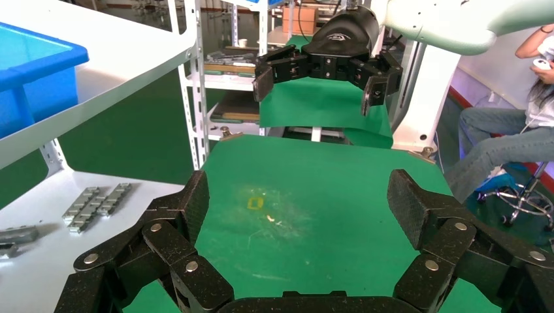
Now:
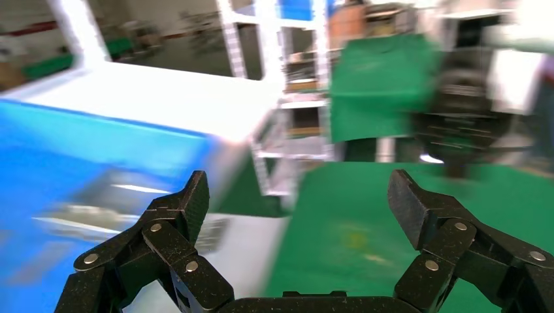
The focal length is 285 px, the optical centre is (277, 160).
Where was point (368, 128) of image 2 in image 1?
[300, 117]
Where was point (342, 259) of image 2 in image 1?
[239, 218]
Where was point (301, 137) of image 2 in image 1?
[238, 122]
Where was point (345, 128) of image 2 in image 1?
[278, 114]
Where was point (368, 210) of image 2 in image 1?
[275, 178]
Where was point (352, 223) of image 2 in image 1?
[257, 188]
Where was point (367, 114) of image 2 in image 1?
[300, 102]
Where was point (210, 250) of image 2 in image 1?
[110, 213]
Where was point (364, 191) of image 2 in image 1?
[275, 161]
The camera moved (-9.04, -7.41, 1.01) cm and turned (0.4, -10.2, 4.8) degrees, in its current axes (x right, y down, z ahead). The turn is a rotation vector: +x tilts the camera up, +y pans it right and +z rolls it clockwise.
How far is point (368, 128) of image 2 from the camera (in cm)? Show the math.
Match in image 1: (300, 117)
Lens distortion: small
Corrected for the turn = (300, 117) rotated by (-0.4, 10.2, -4.8) degrees = (348, 114)
Parallax in x = 348 − 368 = -20 px
Pixels from centre = 348 − 277 = 71 px
Depth = (focal length × move right − pixels from centre × move ahead) / parallax = (285 × (-9.04) − 71 × 1.01) / (-20) = (-2576.4 − 71.71) / (-20) = -2648.11 / (-20) = 132.4 cm
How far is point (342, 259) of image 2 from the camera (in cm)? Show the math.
Match in image 1: (239, 218)
Lens distortion: small
Corrected for the turn = (239, 218) rotated by (-0.4, 10.2, -4.8) degrees = (295, 221)
Parallax in x = 295 − 342 = -47 px
Pixels from centre = 295 − 277 = 18 px
Depth = (focal length × move right − pixels from centre × move ahead) / parallax = (285 × (-9.04) − 18 × 1.01) / (-47) = (-2576.4 − 18.18) / (-47) = -2594.58 / (-47) = 55.2 cm
